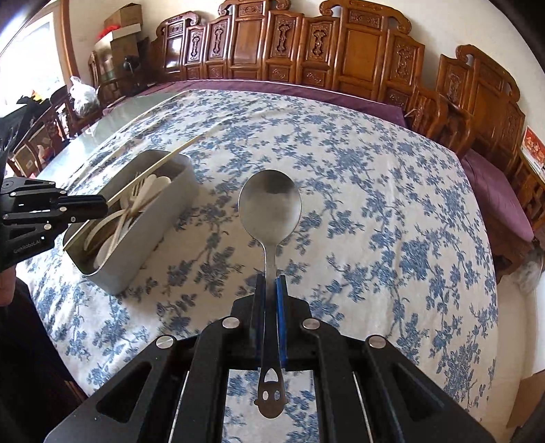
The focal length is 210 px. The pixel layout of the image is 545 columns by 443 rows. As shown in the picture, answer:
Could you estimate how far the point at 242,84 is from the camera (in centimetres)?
103.5

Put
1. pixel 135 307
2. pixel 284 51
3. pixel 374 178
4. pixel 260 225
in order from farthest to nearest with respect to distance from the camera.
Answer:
pixel 284 51
pixel 374 178
pixel 135 307
pixel 260 225

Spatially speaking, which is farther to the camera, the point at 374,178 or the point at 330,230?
the point at 374,178

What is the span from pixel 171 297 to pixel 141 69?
207.4 centimetres

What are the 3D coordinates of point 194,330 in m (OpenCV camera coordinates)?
(-0.078, 0.108, 0.180)

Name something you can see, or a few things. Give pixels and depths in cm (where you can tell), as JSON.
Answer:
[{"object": "purple cushion", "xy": [495, 194]}, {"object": "box", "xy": [158, 218], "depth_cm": 23.1}, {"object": "metal spoon", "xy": [269, 207], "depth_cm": 14.2}]

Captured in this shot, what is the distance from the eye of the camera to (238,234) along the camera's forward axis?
253 mm

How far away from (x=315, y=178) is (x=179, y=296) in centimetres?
25.2

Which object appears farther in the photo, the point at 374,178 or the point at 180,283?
the point at 374,178

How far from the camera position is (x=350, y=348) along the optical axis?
6.7cm

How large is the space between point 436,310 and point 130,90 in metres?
2.169

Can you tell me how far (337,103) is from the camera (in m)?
0.854

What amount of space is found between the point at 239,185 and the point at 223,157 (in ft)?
0.276

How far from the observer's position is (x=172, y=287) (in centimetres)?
20.8

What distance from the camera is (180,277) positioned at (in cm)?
21.6

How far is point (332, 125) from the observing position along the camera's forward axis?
1.464 ft

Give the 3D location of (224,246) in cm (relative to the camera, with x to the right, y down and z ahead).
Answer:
(-5.6, 2.9, 24.2)

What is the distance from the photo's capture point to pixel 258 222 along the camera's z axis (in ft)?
0.458
